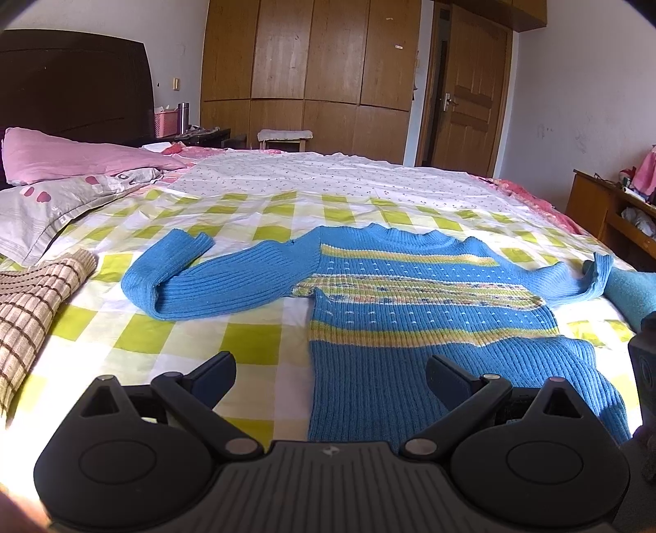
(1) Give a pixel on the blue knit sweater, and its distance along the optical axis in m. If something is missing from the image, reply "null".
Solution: (414, 304), 0.328 m
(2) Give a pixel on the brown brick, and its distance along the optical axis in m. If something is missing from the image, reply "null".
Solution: null
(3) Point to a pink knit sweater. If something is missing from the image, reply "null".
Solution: null
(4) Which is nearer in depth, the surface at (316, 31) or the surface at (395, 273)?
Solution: The surface at (395, 273)
